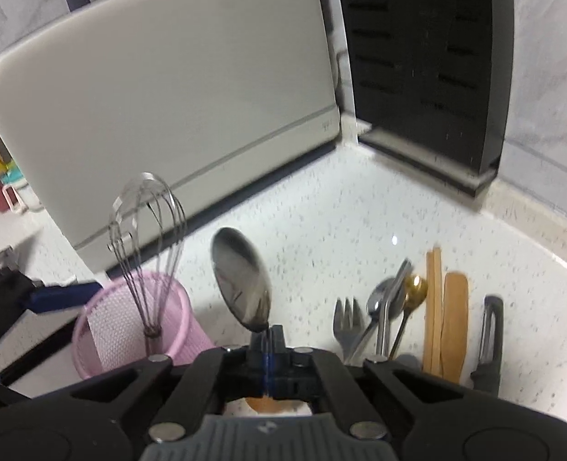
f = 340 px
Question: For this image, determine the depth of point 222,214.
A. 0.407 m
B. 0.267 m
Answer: A.

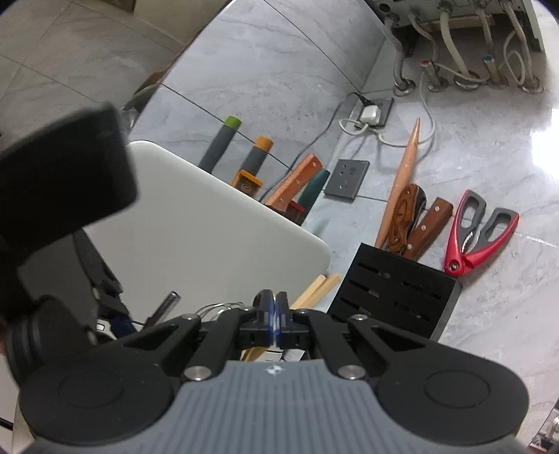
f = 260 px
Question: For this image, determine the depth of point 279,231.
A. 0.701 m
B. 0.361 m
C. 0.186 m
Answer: B.

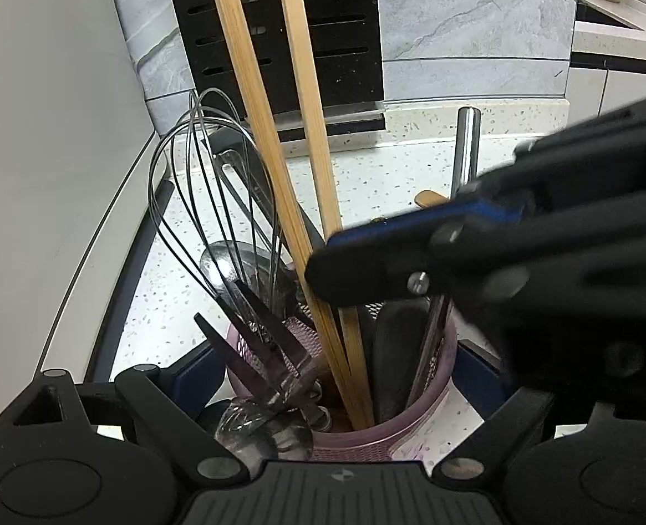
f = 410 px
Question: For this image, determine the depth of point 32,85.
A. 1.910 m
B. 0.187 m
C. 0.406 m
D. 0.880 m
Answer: B.

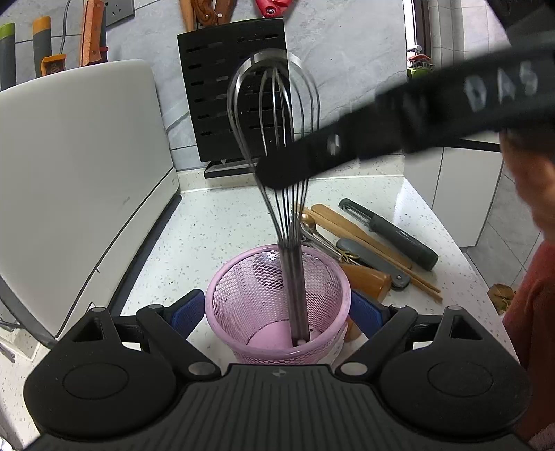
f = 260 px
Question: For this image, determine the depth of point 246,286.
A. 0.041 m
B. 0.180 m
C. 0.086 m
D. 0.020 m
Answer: B.

